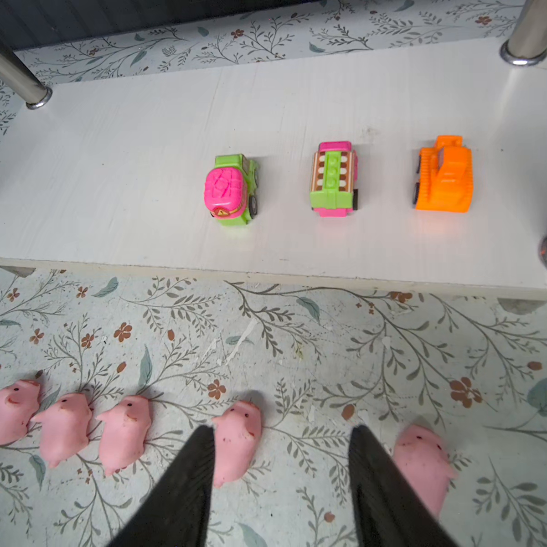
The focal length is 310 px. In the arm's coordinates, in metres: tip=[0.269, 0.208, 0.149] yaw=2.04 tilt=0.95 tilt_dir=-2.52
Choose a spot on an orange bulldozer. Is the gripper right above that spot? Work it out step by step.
Orange bulldozer: at (444, 175)
Spot straight below the gripper: (320, 436)
Error right in the image ≈ 0.085 m
Error up in the image ≈ 0.122 m
Image right, in the arm's axes = (cos(yaw), sin(yaw)) = (cos(2.04), sin(2.04)) = (-0.452, 0.892)
Image up, in the arm's axes = (-sin(yaw), cos(yaw)) = (-0.892, -0.452)
Move = error right × image right + error up × image up = 0.085 × (-0.452, 0.892) + 0.122 × (-0.892, -0.452) = (-0.147, 0.021) m
New position = tip + move = (0.269, 0.208) + (-0.147, 0.021) = (0.122, 0.229) m
Length of the move = √((-0.147)² + 0.021²) = 0.148 m
Lined up (within 0.02 m)? 0.148 ≥ 0.02, so no
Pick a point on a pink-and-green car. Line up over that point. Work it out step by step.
Pink-and-green car: at (233, 193)
Spot straight below the gripper: (320, 436)
Error right in the image ≈ -0.037 m
Error up in the image ≈ 0.125 m
Image right, in the arm's axes = (cos(yaw), sin(yaw)) = (cos(2.04), sin(2.04)) = (-0.452, 0.892)
Image up, in the arm's axes = (-sin(yaw), cos(yaw)) = (-0.892, -0.452)
Move = error right × image right + error up × image up = -0.037 × (-0.452, 0.892) + 0.125 × (-0.892, -0.452) = (-0.095, -0.090) m
New position = tip + move = (0.269, 0.208) + (-0.095, -0.090) = (0.174, 0.118) m
Length of the move = √((-0.095)² + (-0.090)²) = 0.131 m
Lined up before moving (within 0.02 m)? 0.131 ≥ 0.02, so no
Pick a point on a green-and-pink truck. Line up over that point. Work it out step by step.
Green-and-pink truck: at (333, 179)
Spot straight below the gripper: (320, 436)
Error right in the image ≈ 0.023 m
Error up in the image ≈ 0.124 m
Image right, in the arm's axes = (cos(yaw), sin(yaw)) = (cos(2.04), sin(2.04)) = (-0.452, 0.892)
Image up, in the arm's axes = (-sin(yaw), cos(yaw)) = (-0.892, -0.452)
Move = error right × image right + error up × image up = 0.023 × (-0.452, 0.892) + 0.124 × (-0.892, -0.452) = (-0.121, -0.036) m
New position = tip + move = (0.269, 0.208) + (-0.121, -0.036) = (0.148, 0.172) m
Length of the move = √((-0.121)² + (-0.036)²) = 0.126 m
Lined up before moving (within 0.02 m)? 0.126 ≥ 0.02, so no
